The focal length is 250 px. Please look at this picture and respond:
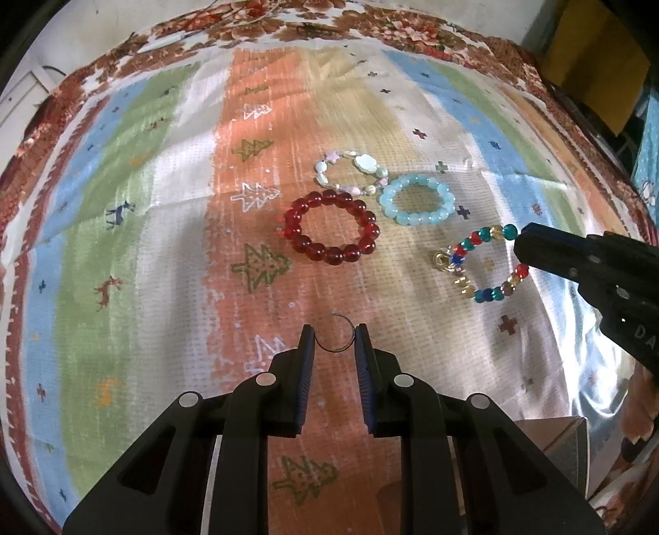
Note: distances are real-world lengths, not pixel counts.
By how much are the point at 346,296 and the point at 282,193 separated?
103 mm

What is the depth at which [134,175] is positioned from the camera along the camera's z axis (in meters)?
0.193

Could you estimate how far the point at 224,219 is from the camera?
188 millimetres

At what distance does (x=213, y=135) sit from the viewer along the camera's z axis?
0.738 feet

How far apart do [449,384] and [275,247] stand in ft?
0.536

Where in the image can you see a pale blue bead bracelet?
[417,200]

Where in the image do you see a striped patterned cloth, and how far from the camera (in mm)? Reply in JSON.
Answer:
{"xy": [165, 255], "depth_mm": 167}

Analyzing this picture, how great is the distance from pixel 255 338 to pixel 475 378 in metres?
0.163

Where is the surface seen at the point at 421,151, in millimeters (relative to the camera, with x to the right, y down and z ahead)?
(96, -132, 245)

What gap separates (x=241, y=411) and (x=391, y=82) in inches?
17.43

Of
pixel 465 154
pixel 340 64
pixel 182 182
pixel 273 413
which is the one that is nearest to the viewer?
pixel 273 413

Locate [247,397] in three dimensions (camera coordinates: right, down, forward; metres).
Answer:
(-0.026, 0.038, 0.067)

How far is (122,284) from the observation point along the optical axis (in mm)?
151

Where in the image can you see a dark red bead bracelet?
[332,231]

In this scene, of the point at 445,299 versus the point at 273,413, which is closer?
the point at 273,413

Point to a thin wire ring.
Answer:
[336,334]

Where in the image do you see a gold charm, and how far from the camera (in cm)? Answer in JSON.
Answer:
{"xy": [442, 260], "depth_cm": 19.7}

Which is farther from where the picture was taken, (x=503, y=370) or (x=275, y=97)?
(x=275, y=97)

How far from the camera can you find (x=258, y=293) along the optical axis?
0.168 meters

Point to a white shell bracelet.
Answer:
(350, 173)

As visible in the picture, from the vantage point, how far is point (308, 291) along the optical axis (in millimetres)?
174

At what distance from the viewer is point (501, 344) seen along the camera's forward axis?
173mm

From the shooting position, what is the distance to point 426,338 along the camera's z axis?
0.554ft
